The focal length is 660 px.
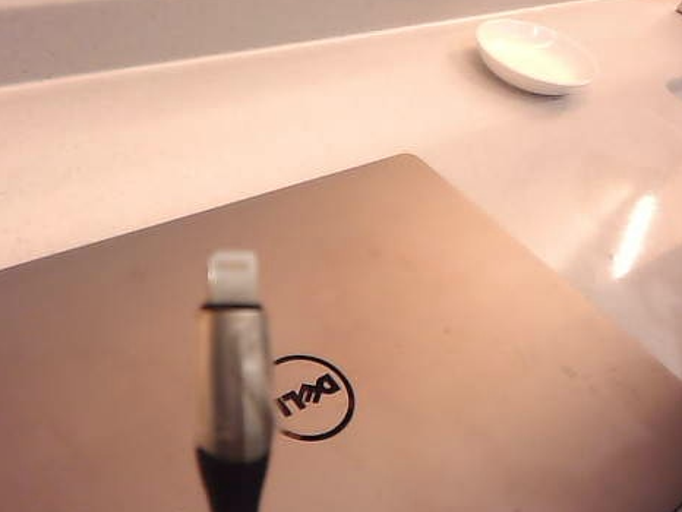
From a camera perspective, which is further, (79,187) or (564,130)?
(564,130)

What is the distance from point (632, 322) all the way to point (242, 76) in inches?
11.61

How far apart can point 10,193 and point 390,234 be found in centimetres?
19.4

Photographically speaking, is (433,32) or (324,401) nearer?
(324,401)

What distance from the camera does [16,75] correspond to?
396 mm

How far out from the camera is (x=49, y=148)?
0.36 meters

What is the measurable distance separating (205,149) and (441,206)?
0.14 m

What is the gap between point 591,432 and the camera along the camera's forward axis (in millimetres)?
279

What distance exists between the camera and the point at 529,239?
0.40m

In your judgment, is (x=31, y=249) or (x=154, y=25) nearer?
(x=31, y=249)

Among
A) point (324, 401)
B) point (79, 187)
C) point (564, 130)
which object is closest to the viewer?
point (324, 401)

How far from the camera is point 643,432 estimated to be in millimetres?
286

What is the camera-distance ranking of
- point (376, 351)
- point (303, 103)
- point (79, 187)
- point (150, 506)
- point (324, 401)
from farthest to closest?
1. point (303, 103)
2. point (79, 187)
3. point (376, 351)
4. point (324, 401)
5. point (150, 506)

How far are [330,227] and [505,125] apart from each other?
0.22 metres

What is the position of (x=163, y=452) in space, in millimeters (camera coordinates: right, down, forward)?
(-62, 69, 229)

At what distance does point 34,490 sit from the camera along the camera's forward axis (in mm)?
209

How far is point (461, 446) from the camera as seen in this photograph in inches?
10.20

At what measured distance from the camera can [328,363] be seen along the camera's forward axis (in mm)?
274

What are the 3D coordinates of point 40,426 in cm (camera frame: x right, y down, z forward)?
(-10.4, 5.9, 22.5)

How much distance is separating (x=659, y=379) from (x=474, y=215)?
0.12 m

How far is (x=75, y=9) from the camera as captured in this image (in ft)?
1.29

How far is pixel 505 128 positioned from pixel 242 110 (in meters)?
0.19

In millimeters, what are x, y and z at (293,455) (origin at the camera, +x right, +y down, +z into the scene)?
(-17, 73, 239)
